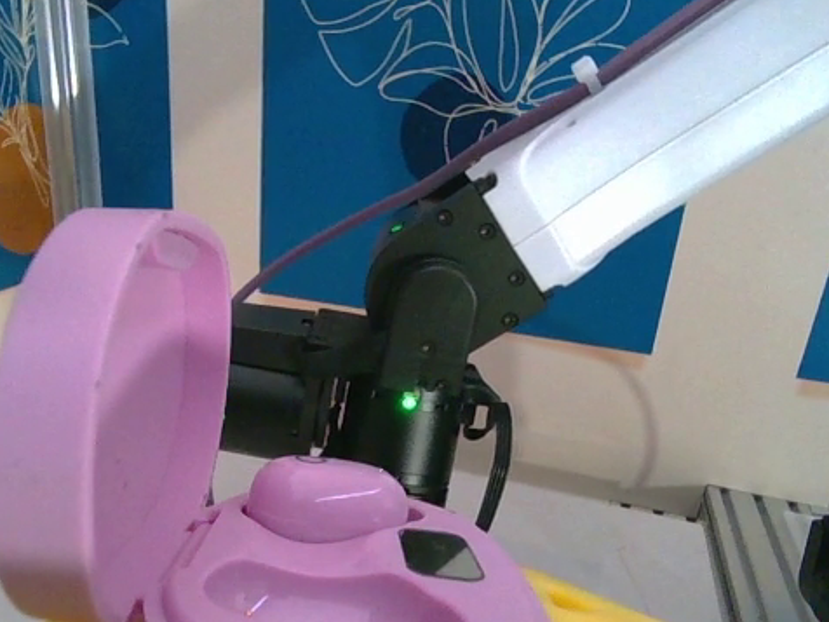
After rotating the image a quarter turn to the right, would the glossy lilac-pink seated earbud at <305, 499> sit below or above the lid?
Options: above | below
below
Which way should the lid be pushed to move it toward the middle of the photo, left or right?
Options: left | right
right
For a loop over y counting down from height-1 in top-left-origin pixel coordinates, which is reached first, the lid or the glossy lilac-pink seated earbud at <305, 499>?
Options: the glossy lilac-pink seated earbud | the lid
the glossy lilac-pink seated earbud
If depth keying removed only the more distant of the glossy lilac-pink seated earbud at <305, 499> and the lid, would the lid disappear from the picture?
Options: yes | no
no
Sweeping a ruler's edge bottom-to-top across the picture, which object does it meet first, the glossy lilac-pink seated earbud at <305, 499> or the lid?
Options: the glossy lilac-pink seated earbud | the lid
the glossy lilac-pink seated earbud
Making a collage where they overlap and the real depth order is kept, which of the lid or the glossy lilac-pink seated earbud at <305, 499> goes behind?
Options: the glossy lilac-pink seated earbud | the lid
the glossy lilac-pink seated earbud
